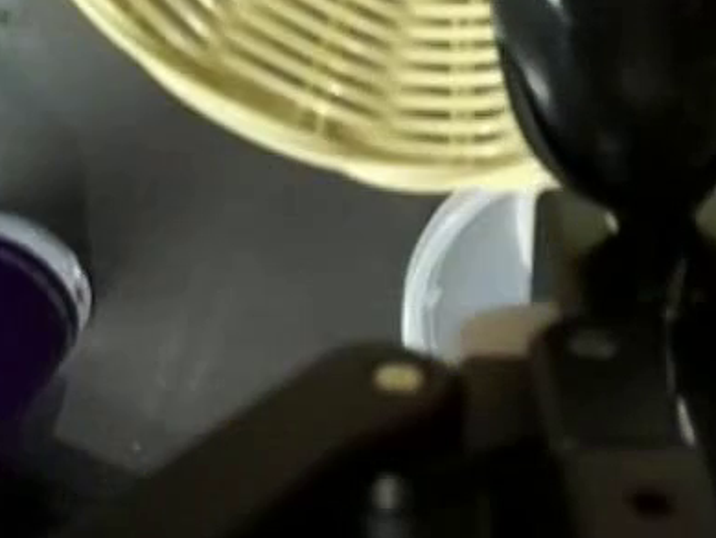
Along the viewing direction, how far away is the point at (72,61)? (Unit: cm) Roughly is fine. Leave out the unit.
33
Depth estimate for the point at (540,41), please. (Unit: cm) Roughly is fine. Leave out the unit.
15
Find the depth of the point at (271,467). (Unit: cm) Roughly is fine. Leave out the unit.
11
